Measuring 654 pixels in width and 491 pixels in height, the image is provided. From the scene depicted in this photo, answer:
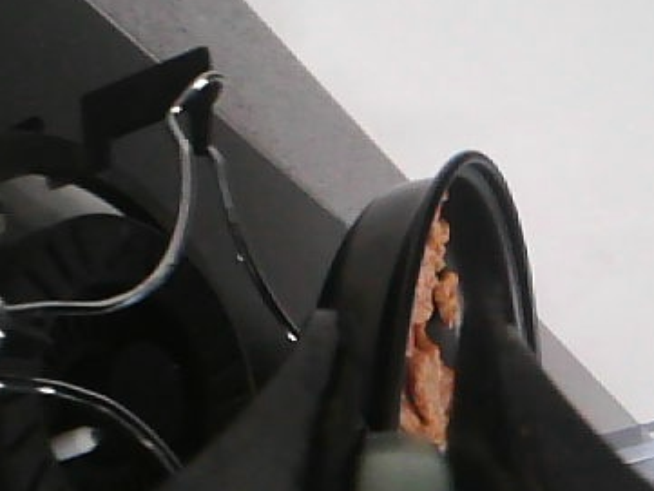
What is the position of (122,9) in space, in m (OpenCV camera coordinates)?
(-0.086, -0.100, 0.383)

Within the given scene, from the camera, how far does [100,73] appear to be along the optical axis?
1.177ft

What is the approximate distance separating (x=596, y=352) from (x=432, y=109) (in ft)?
1.649

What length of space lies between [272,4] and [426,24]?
0.292 feet

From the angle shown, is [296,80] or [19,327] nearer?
[19,327]

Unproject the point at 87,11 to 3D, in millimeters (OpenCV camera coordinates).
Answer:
(-95, -93, 361)

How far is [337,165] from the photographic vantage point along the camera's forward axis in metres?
0.548

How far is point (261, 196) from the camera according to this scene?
1.470 ft

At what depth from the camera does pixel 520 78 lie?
55.3 cm

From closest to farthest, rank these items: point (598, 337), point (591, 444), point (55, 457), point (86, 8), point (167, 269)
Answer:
point (591, 444), point (55, 457), point (167, 269), point (86, 8), point (598, 337)

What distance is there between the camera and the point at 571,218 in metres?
0.713

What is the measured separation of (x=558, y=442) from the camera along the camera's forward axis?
8.7cm

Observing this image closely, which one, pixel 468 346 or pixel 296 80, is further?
pixel 296 80

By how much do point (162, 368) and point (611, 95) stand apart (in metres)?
0.401

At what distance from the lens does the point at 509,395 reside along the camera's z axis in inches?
3.85

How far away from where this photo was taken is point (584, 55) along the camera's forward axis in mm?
536

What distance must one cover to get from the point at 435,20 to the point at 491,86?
2.94 inches

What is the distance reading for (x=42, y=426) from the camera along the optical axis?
230 millimetres

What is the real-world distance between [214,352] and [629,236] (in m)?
0.537

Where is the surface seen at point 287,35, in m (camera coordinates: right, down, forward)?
(-0.023, -0.121, 0.509)

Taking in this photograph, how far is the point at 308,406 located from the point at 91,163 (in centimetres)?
22.4

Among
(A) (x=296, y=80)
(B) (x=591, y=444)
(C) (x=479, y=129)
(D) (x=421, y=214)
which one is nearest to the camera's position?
(B) (x=591, y=444)

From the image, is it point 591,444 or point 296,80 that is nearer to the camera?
point 591,444
